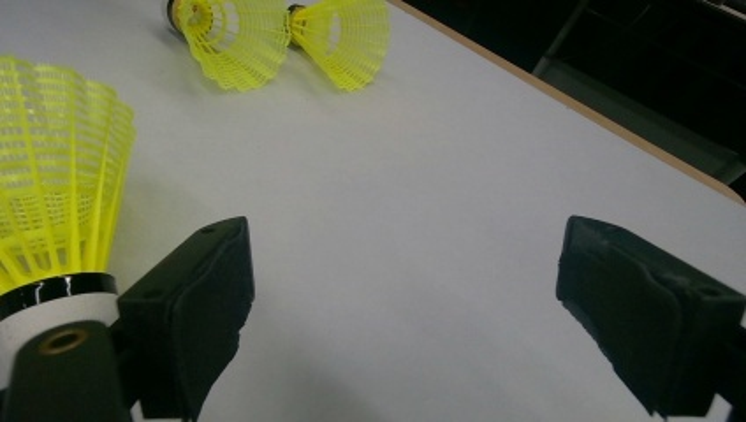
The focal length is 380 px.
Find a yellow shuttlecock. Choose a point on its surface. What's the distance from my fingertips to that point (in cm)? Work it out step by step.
Where the fingertips would meet: pixel (402, 233), depth ≈ 11.2 cm
Yellow shuttlecock: pixel (328, 30), depth ≈ 25.8 cm
Ahead = object depth - fingertip depth = 25.8 - 11.2 = 14.6 cm
Right of the fingertips ≈ -3.9 cm
Down from the fingertips ≈ -12.8 cm
Straight-line distance = sqrt(ahead^2 + right^2 + down^2) = sqrt(14.6^2 + (-3.9)^2 + (-12.8)^2) = 19.8 cm
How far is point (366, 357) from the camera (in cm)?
13.7
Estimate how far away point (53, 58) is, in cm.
19.7
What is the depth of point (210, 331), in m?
0.071
